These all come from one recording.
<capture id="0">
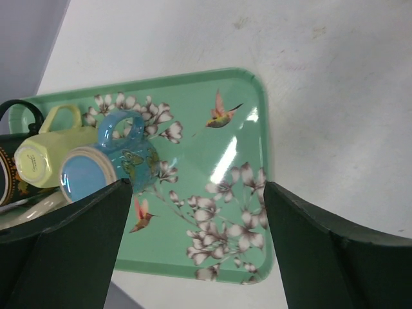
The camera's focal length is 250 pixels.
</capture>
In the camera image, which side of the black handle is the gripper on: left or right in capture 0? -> right
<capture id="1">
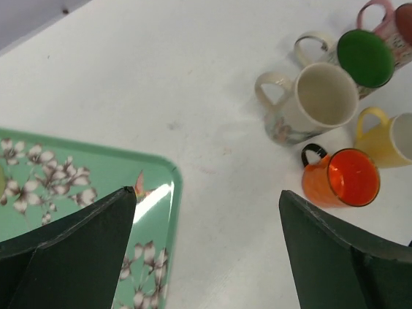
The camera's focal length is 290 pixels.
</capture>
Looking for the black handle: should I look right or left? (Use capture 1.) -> right
